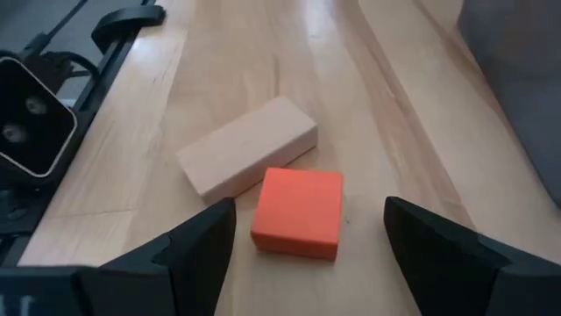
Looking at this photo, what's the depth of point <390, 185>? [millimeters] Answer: 125
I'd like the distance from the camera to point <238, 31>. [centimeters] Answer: 22.5
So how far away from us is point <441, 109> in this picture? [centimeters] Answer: 15.1
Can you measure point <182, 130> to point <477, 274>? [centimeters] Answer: 14.6
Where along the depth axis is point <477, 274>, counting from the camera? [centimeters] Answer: 6.1
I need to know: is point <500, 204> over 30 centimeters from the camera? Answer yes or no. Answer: no
